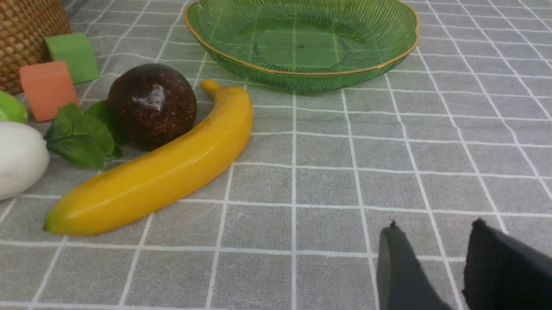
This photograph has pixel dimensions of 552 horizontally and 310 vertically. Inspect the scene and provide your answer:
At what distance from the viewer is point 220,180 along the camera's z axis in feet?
0.966

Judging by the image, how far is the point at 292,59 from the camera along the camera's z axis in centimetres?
43.8

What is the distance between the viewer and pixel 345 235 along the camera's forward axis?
0.861ft

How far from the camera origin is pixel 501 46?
47.6 centimetres

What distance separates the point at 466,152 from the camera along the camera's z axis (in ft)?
1.081

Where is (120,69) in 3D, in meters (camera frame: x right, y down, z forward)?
(-0.167, -0.095, 0.403)

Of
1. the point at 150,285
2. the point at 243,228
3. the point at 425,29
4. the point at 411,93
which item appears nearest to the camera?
the point at 150,285

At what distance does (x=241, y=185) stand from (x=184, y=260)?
0.235 feet

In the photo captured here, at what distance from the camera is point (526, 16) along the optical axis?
54.9cm

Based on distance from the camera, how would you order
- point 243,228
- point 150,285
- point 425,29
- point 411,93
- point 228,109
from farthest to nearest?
point 425,29 > point 411,93 > point 228,109 > point 243,228 > point 150,285

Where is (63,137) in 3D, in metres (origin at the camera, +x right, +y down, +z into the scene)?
(-0.154, -0.017, 0.275)

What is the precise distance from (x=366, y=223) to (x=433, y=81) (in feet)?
0.700

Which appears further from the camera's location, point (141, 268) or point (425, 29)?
point (425, 29)

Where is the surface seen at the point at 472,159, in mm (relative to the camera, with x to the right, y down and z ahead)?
(155, -2, 323)

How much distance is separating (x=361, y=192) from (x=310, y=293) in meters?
0.092

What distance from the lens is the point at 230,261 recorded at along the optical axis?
0.245 metres

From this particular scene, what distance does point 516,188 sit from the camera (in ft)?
0.988

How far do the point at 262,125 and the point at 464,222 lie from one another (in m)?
0.178

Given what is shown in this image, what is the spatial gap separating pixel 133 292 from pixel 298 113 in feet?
0.676

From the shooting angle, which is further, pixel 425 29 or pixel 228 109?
pixel 425 29

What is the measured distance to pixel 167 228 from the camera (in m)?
0.261

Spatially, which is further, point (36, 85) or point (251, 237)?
point (36, 85)

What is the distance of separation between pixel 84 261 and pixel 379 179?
21.0 cm
